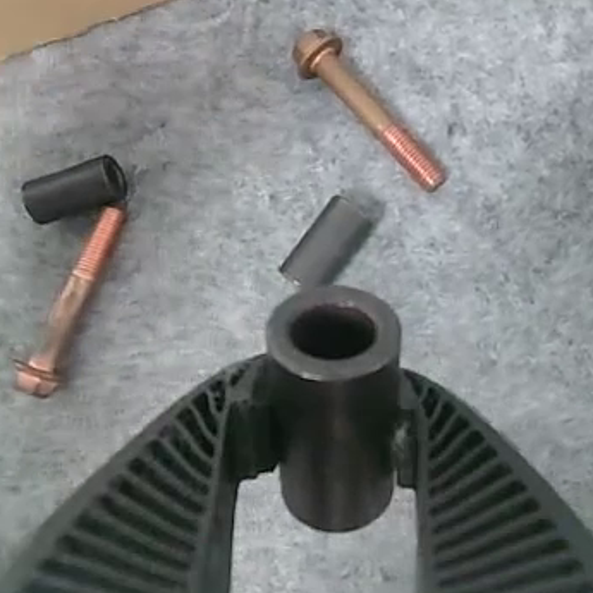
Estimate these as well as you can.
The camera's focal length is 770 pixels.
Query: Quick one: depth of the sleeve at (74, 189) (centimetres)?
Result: 29.0 cm
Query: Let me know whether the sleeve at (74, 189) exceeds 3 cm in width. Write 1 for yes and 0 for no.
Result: 0
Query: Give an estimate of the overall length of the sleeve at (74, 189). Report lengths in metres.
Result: 0.037 m
